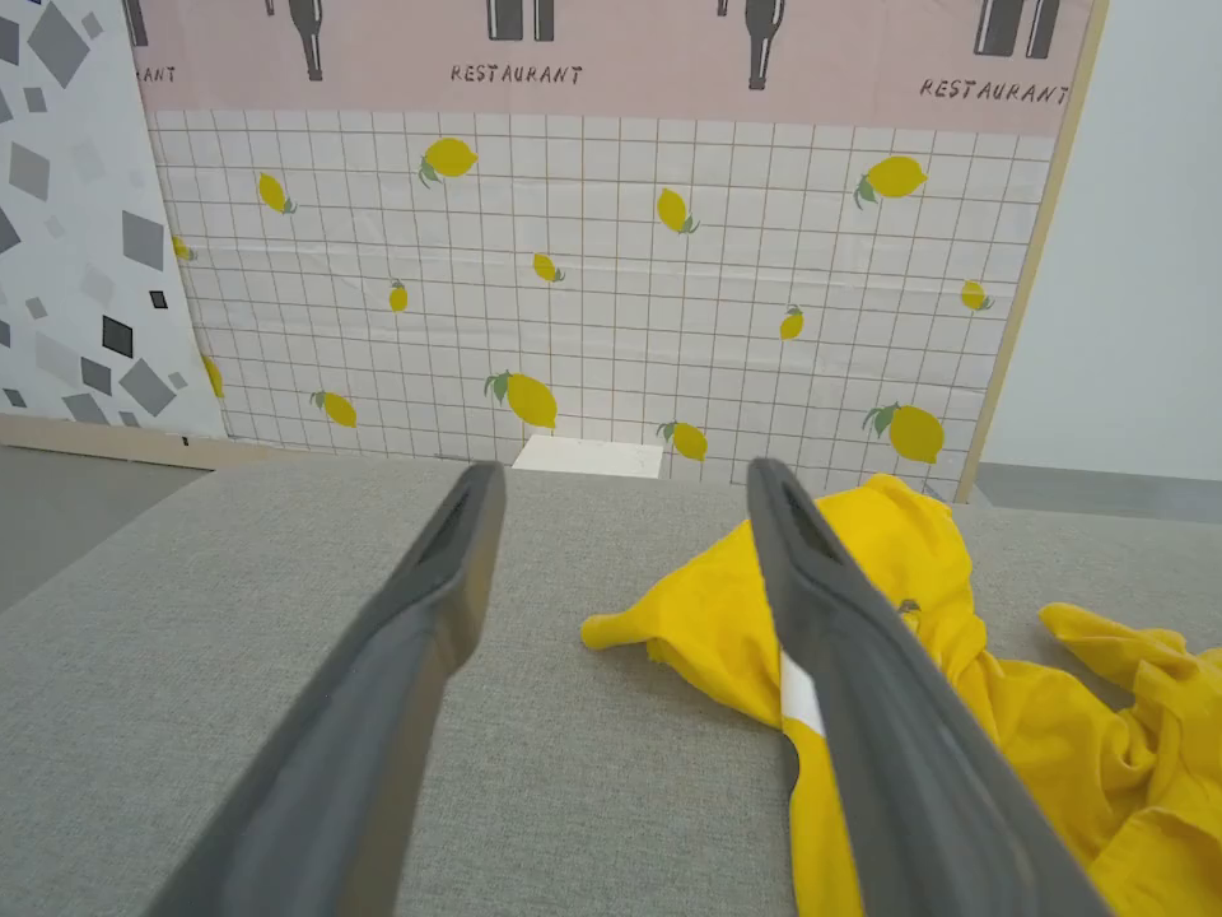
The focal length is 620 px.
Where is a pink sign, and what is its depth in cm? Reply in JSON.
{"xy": [937, 65], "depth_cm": 72.1}
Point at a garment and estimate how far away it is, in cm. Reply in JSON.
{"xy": [1208, 819], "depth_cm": 19.3}
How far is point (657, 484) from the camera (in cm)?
47.2
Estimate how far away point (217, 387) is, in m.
1.060
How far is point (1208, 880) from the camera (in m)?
0.180
